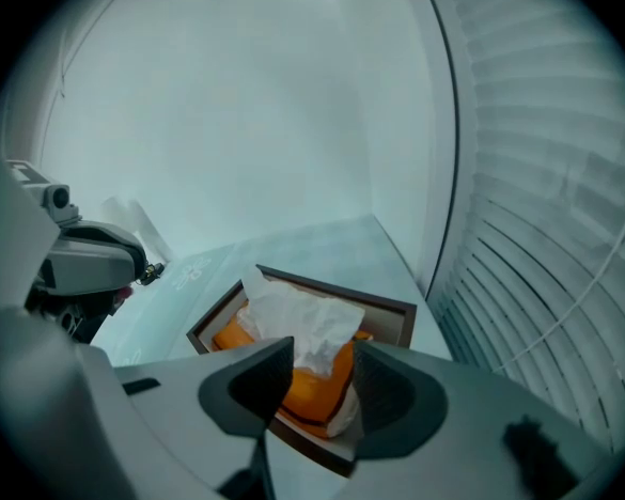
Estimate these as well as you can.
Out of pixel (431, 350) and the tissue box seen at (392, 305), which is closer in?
the tissue box seen at (392, 305)
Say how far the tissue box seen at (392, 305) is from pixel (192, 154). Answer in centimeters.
~61.0 centimeters
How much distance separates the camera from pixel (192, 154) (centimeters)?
~39.3 centimeters
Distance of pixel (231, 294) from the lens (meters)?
~0.186 meters
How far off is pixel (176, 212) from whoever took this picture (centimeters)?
~49.5 centimeters
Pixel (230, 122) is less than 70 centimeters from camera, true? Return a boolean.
true
